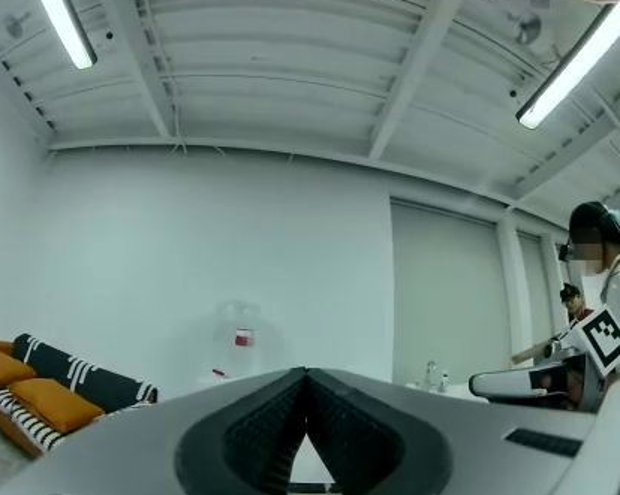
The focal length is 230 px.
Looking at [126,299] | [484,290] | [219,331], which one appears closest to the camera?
[219,331]

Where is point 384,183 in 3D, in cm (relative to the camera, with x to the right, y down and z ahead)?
(73.8, -64.9, 216.7)

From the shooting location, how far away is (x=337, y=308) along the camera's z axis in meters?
1.633

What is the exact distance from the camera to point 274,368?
141.6cm

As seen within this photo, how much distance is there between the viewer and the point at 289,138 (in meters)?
1.965

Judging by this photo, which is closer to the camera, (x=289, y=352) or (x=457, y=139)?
(x=289, y=352)

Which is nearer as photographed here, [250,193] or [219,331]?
[219,331]

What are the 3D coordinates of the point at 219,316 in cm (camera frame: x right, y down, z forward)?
(-54.8, 41.3, 126.7)

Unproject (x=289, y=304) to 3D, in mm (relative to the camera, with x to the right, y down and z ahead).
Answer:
(-148, 416, 1607)

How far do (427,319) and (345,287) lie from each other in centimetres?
85.2

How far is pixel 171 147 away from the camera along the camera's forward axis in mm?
2072

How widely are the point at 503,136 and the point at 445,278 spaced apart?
59.10 inches

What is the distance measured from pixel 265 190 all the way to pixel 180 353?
1.492 meters

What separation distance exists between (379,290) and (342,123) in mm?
1491

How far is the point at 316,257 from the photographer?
1.773 m

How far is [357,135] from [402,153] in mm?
486

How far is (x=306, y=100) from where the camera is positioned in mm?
1710

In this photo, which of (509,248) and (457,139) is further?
(509,248)

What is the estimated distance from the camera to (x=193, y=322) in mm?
1479

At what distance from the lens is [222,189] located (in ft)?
6.326

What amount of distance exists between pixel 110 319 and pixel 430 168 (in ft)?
10.405

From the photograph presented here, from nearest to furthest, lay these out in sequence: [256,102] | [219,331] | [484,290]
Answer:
[219,331], [256,102], [484,290]

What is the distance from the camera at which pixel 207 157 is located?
2.053m
